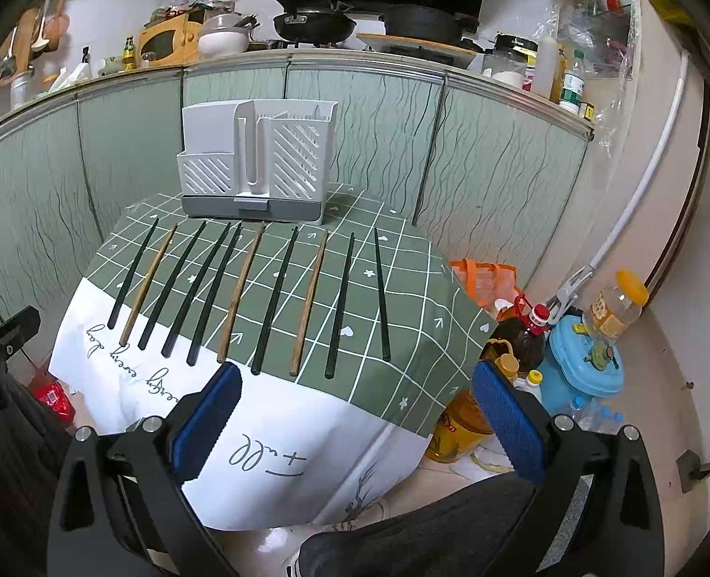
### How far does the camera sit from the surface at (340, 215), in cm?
46.7cm

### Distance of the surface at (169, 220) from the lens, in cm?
39.6cm

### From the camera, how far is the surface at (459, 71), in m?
0.537m

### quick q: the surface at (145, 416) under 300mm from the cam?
Yes

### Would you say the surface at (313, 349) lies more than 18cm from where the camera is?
Yes

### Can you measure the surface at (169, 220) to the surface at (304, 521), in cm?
47.3cm

